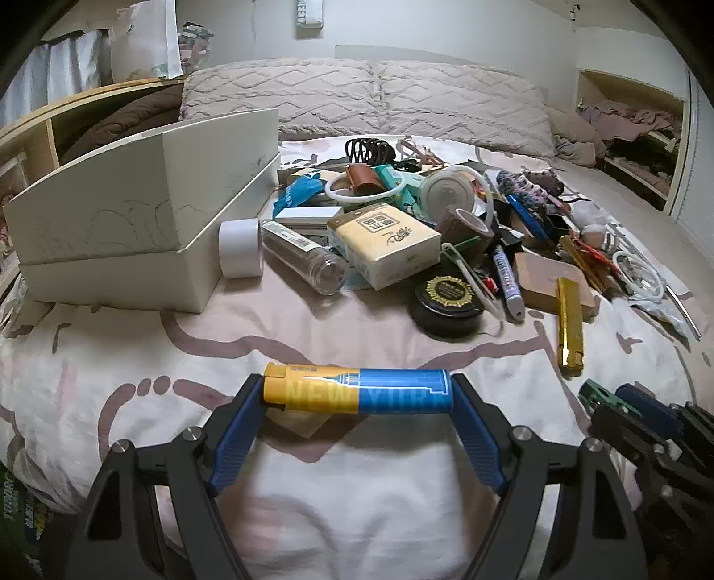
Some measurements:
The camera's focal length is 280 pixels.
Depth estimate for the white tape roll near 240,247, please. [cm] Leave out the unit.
17.1
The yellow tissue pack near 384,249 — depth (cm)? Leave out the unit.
16.1
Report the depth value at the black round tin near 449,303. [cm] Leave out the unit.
15.6
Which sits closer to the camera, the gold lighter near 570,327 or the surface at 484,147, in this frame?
gold lighter near 570,327
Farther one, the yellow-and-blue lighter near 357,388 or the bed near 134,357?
bed
